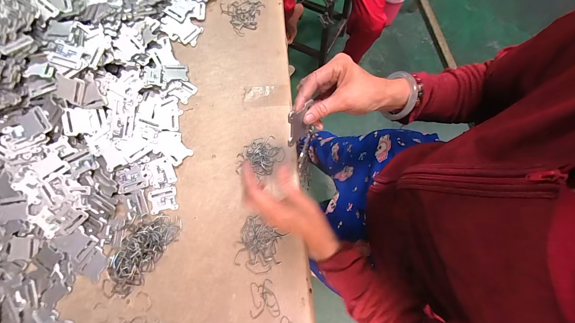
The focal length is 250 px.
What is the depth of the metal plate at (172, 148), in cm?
48.0
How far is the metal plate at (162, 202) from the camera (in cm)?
46.3
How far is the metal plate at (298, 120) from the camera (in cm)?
29.9
